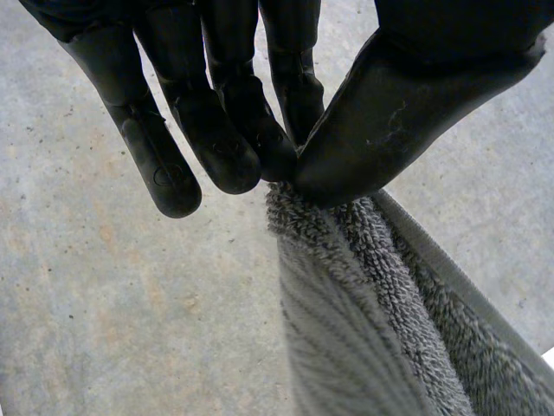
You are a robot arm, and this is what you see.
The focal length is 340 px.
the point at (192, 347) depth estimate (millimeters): 609
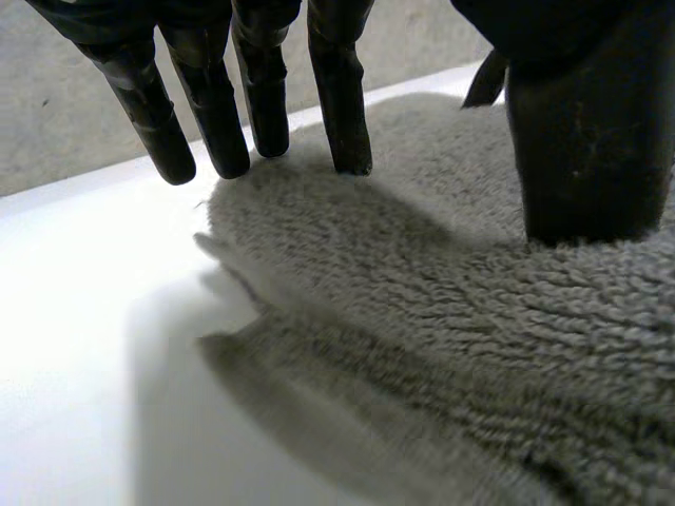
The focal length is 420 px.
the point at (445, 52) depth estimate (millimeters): 830
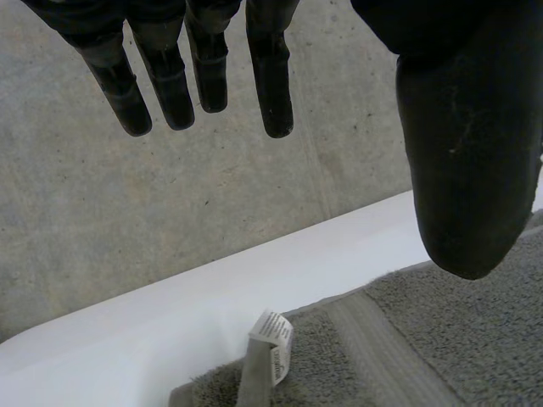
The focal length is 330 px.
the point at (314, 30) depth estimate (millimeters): 596
